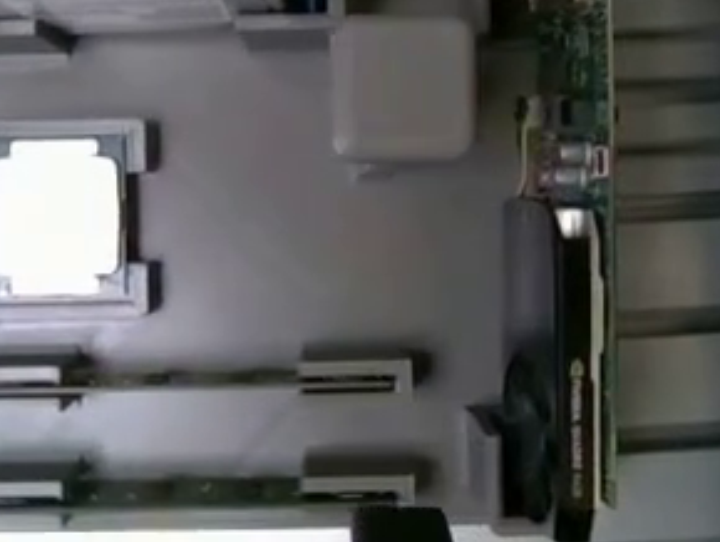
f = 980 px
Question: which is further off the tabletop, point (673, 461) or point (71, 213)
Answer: point (71, 213)

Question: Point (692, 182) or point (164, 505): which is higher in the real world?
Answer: point (164, 505)

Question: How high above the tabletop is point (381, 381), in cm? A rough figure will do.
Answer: around 3 cm

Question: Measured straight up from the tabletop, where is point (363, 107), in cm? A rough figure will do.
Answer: around 15 cm

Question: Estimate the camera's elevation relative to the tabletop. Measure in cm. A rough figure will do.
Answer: around 34 cm

